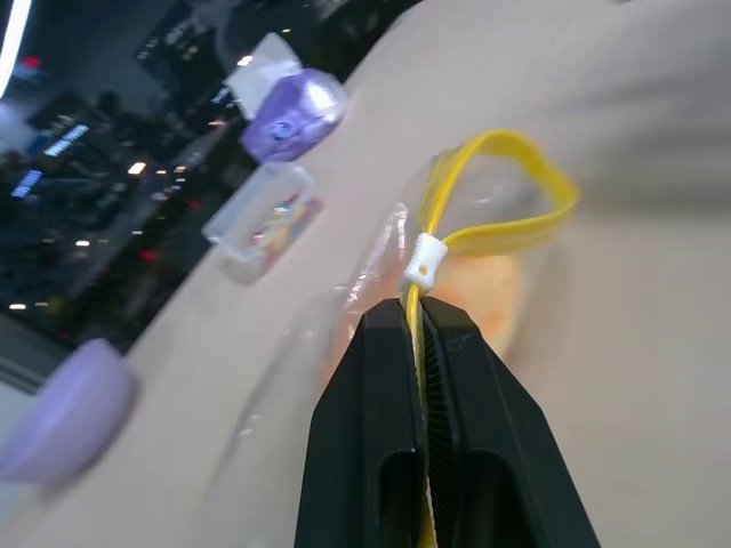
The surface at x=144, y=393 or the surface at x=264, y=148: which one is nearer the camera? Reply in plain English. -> Checking the surface at x=144, y=393 against the surface at x=264, y=148, the one with less depth is the surface at x=144, y=393.
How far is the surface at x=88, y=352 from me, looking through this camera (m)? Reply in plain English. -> Relative to the camera, the surface at x=88, y=352 sits at a depth of 0.409 m.
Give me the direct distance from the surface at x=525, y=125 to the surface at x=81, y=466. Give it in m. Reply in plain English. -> The vector from the surface at x=525, y=125 to the surface at x=81, y=466 has a length of 0.430 m.
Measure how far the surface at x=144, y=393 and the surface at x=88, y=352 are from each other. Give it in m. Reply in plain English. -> Taking depth into account, the surface at x=144, y=393 and the surface at x=88, y=352 are 0.069 m apart.
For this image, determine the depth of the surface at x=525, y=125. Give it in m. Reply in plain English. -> Judging by eye, the surface at x=525, y=125 is 0.279 m from the camera.
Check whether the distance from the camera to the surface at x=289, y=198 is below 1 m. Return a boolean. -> True
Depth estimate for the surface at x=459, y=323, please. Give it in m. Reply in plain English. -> The distance from the camera to the surface at x=459, y=323 is 0.081 m.
